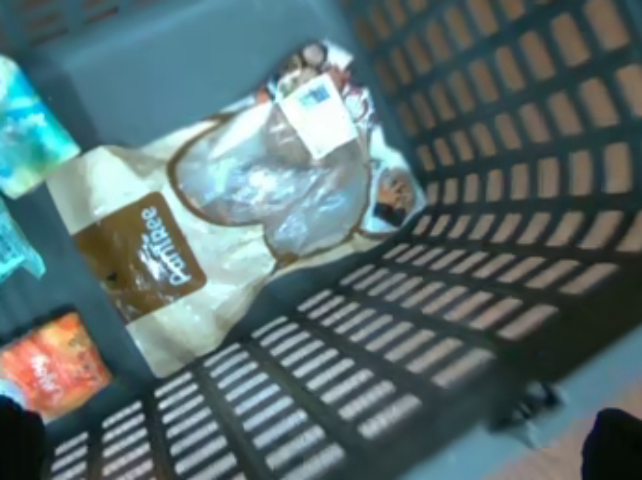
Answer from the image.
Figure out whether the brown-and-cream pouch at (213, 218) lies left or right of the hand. Left, that's it.
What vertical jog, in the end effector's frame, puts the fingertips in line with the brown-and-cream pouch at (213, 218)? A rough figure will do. It's 0.10m down.
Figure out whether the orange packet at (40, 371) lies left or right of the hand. Left, that's it.
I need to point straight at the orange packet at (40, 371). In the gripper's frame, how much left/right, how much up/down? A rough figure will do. The gripper should go 0.16m left and 0.17m down.
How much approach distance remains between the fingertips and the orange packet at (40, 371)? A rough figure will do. Roughly 0.22m ahead of the tips.
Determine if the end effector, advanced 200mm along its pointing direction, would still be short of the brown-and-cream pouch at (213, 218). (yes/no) yes
